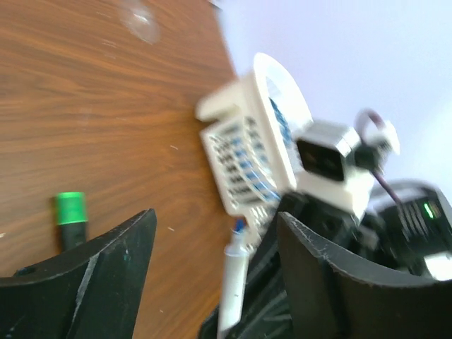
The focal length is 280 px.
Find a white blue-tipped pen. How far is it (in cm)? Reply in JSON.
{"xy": [233, 279], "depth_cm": 15.8}
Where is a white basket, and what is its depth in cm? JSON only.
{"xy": [244, 152], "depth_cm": 49.3}
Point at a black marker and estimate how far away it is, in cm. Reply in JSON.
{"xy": [71, 236], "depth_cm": 27.5}
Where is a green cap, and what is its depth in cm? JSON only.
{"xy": [70, 208], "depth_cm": 27.9}
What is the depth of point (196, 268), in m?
0.438
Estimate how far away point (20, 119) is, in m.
0.277
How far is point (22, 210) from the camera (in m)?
0.257
